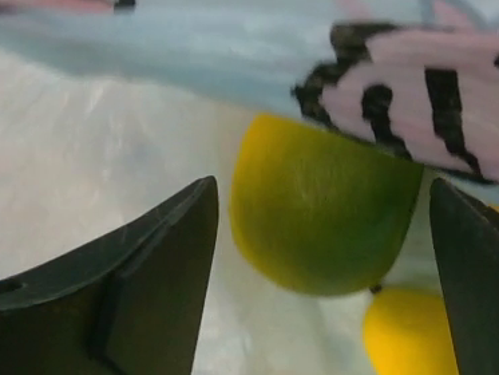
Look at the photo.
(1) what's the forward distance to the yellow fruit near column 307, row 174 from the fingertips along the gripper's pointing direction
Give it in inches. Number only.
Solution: 0.2
